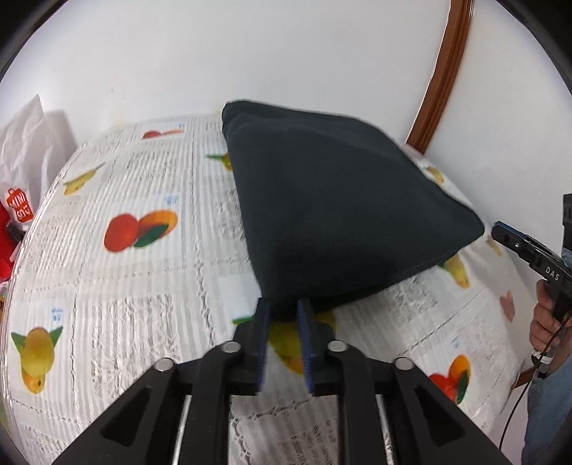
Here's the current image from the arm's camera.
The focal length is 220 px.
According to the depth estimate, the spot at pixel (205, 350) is 13.2cm from the camera.
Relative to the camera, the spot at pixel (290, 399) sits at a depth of 12.0cm.
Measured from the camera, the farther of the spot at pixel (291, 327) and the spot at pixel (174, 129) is the spot at pixel (174, 129).
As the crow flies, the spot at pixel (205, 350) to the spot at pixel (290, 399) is 6.7cm.
